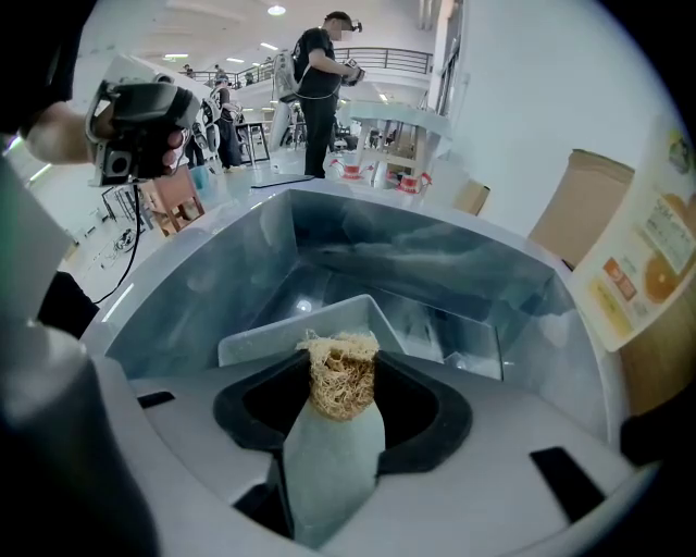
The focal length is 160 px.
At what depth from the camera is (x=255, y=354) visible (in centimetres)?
13.8

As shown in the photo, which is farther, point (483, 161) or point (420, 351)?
point (483, 161)

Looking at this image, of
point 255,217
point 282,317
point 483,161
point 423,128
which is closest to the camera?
point 255,217

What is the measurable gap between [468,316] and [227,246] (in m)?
0.309

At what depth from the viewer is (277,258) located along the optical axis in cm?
19.4

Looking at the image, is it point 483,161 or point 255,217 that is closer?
point 255,217

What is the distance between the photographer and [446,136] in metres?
0.651

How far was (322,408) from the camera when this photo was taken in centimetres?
8.4

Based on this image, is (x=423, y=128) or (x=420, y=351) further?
(x=423, y=128)

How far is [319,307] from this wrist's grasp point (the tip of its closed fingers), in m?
0.100

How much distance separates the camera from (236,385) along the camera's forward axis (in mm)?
47

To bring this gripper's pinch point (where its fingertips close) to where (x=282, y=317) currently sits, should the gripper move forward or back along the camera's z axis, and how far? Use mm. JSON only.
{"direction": "forward", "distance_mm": 81}

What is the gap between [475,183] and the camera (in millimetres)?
576

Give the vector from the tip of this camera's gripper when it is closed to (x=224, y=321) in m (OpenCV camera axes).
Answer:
(-0.108, -0.007, 0.024)

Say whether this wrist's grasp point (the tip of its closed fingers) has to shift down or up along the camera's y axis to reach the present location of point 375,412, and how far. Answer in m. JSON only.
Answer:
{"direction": "down", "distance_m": 0.080}

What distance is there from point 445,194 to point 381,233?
33.73 inches

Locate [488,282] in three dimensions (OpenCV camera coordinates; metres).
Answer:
(0.173, 0.012, 0.161)

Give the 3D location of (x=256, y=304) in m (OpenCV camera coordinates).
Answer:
(-0.104, 0.036, 0.174)

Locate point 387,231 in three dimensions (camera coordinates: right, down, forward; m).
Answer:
(0.044, -0.044, 0.168)

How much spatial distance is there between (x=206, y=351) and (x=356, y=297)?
0.155m

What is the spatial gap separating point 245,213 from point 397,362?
0.518 ft

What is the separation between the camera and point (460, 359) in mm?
169

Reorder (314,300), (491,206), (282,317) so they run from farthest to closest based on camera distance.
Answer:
(491,206)
(314,300)
(282,317)

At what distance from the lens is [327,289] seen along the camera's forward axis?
222 mm

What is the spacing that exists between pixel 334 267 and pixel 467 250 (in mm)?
168

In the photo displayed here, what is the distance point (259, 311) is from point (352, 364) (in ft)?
0.464

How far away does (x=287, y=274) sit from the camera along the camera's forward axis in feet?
0.750
